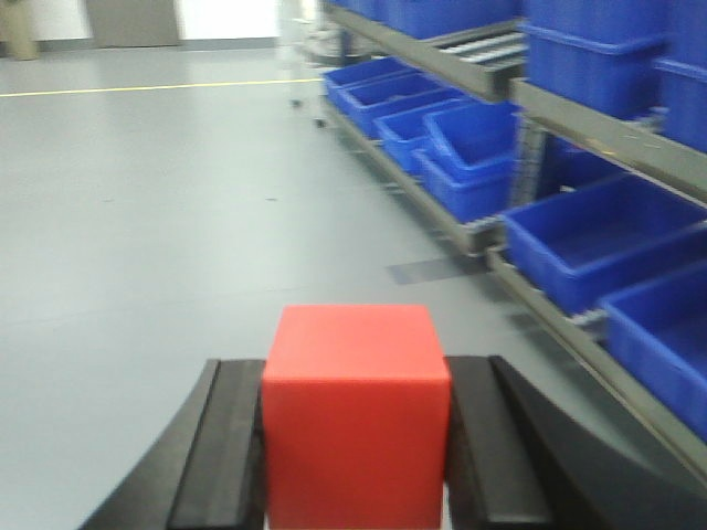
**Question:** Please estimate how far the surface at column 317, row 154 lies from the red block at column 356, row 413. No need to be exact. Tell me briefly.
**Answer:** Roughly 2.9 m in a straight line.

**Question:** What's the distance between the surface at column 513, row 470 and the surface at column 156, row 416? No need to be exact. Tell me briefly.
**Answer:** The distance is about 1.5 m.

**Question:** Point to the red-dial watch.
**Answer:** I can't answer that: there isn't a red-dial watch in the photo.

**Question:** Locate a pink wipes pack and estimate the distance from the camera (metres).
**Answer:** I can't spot any pink wipes pack.

